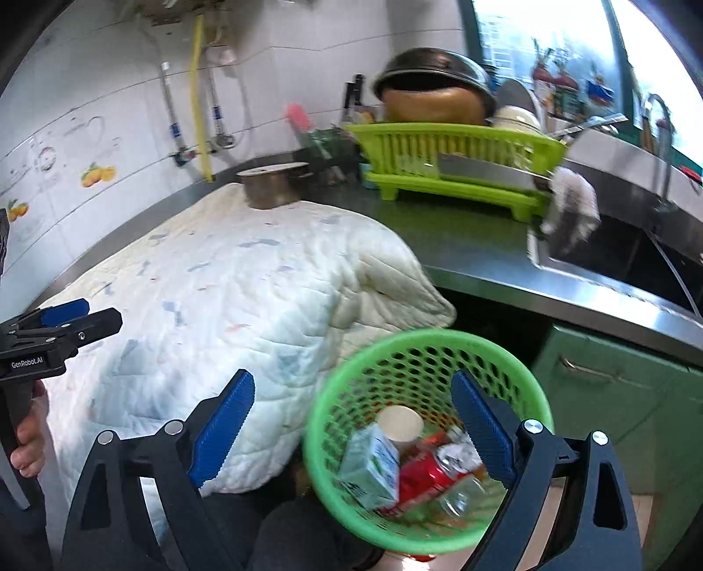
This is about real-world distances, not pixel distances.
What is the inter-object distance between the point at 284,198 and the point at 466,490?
67.3 centimetres

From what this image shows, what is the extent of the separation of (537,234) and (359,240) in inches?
12.78

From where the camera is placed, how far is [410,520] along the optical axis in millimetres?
257

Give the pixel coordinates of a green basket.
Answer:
(429, 439)

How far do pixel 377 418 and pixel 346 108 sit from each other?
89.2 centimetres

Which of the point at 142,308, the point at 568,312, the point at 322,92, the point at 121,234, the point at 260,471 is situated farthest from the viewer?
the point at 322,92

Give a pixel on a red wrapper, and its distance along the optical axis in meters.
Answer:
[420, 478], 0.275 meters

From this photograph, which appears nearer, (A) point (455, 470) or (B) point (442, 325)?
(A) point (455, 470)

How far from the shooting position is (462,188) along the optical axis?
44.9 centimetres

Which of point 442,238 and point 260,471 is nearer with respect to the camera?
point 260,471

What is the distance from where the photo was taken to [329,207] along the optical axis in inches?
22.39

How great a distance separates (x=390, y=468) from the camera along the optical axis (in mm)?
291

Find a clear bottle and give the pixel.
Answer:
(461,496)

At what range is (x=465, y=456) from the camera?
29.3 centimetres

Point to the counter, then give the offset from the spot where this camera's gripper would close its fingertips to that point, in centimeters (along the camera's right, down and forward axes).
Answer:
(483, 259), offset (19.2, -9.4, 22.8)

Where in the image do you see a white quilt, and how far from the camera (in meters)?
(211, 316), 0.319 meters

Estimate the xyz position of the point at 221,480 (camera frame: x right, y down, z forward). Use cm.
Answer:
(-15.5, 21.8, 24.4)

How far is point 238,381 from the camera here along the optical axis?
101 mm

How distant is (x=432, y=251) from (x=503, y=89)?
0.456 m

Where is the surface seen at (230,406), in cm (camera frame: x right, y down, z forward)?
(-4.5, 4.0, 8.9)

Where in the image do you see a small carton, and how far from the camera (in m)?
(371, 465), 0.259 m

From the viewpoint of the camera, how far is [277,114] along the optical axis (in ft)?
2.101

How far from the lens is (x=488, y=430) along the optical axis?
0.238 ft
